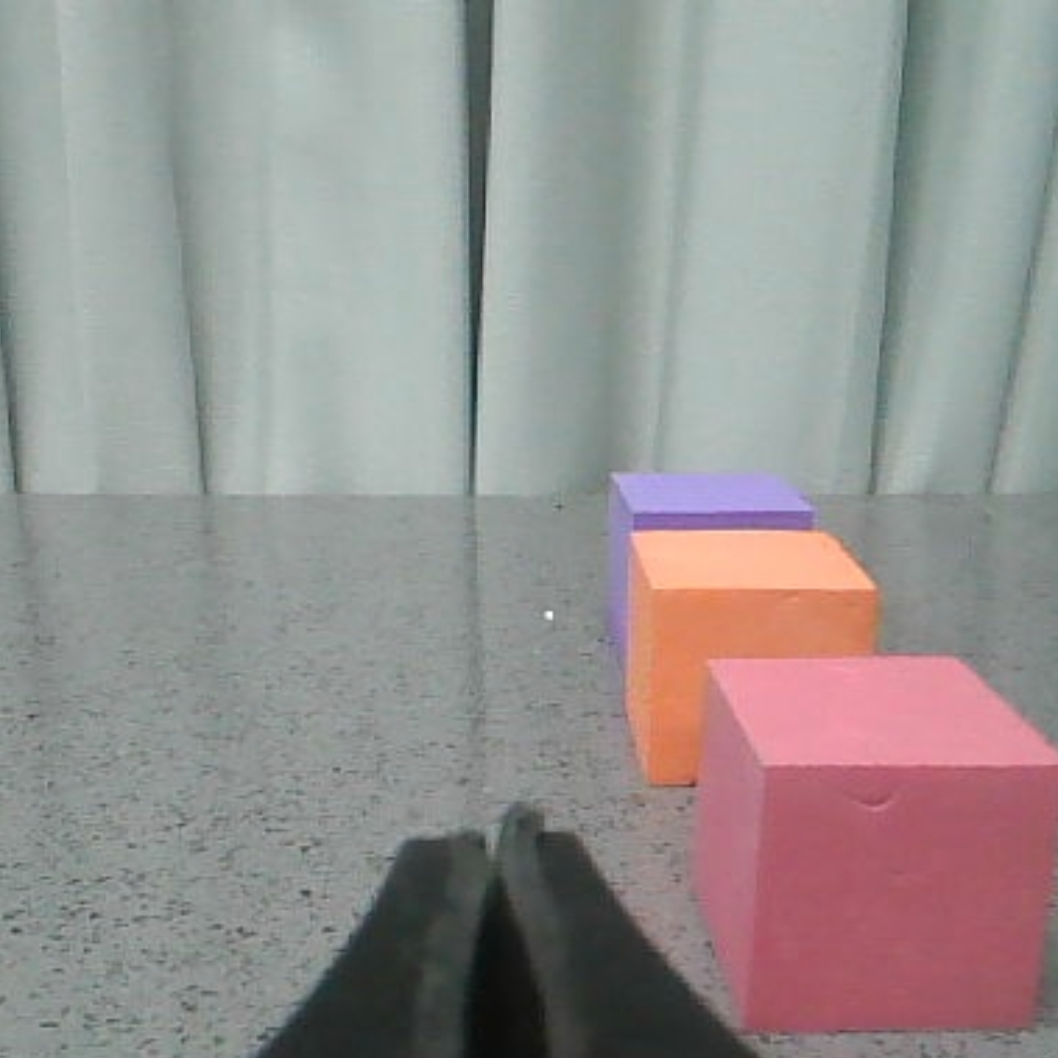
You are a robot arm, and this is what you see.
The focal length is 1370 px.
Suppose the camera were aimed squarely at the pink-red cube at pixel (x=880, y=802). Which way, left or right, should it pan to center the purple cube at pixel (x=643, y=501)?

left

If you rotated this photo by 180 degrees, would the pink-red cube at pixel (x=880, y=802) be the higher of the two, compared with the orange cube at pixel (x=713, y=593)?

yes

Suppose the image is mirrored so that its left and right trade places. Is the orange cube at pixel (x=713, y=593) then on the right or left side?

left

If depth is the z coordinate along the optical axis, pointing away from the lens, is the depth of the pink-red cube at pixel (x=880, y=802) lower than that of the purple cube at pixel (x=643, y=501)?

yes

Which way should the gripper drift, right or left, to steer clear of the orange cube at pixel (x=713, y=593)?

left

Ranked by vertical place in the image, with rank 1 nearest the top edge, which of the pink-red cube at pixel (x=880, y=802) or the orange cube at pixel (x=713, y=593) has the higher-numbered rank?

the pink-red cube

